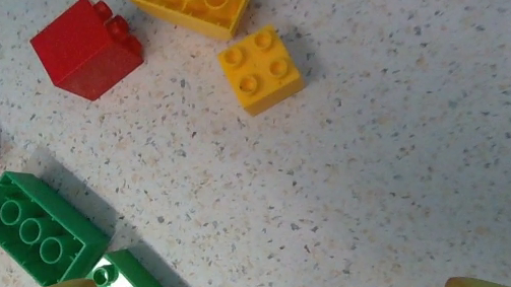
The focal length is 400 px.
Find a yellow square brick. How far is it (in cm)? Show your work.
Pixel: (260, 71)
Edge pixels: (243, 40), (278, 102)
Apparent span = √((278 - 243)² + (102 - 40)²) = 71 px
Real span ≈ 3.4 cm
Distance = focal length × real span / apparent span = 400 × 3.4 / 71 = 19.2 cm
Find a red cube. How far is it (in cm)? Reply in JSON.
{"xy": [86, 51], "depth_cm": 19.5}
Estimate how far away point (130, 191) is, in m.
0.215
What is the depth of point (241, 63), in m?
0.189
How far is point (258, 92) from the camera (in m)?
0.187
